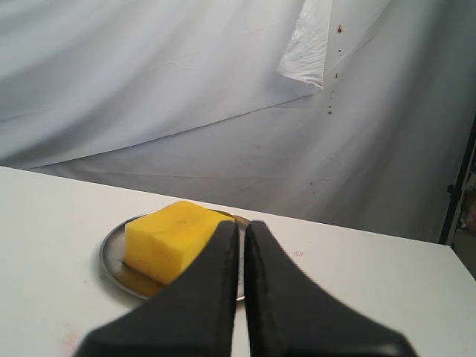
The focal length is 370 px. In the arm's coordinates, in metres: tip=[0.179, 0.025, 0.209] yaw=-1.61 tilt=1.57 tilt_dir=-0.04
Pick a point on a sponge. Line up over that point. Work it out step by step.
Sponge: pixel (166, 238)
Spot straight below the gripper: below the picture
Offset right in the picture ≈ -0.064 m
Offset up in the picture ≈ 0.303 m
Picture right, in the arm's axes = (cos(yaw), sin(yaw)) = (cos(-1.61), sin(-1.61)) = (-0.039, -0.999)
Picture up, in the arm's axes = (-sin(yaw), cos(yaw)) = (0.999, -0.039)
Move = offset right × picture right + offset up × picture up = -0.064 × (-0.039, -0.999) + 0.303 × (0.999, -0.039) = (0.305, 0.052) m
New position = tip + move = (0.179, 0.025) + (0.305, 0.052) = (0.484, 0.077) m
Distance to move = √(0.305² + 0.052²) = 0.309 m
Lined up before the move (within 0.02 m)? 0.309 ≥ 0.02, so no
